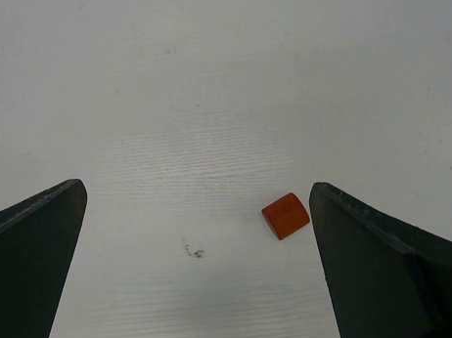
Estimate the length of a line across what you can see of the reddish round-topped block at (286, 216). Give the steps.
Actual span ~ 2.9 cm
Edge pixels: (277, 200), (295, 231)
Apparent span = sqrt((295 - 277)**2 + (231 - 200)**2) = 36 px
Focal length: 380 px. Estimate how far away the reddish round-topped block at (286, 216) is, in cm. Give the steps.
Distance from the camera = focal length * actual span / apparent span = 380 * 2.9 / 36 = 30.6 cm
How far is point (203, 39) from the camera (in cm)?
35.7
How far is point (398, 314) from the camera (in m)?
0.082
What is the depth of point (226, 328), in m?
0.311
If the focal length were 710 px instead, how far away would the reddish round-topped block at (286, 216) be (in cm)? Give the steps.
Distance from the camera = focal length * actual span / apparent span = 710 * 2.9 / 36 = 57.2 cm
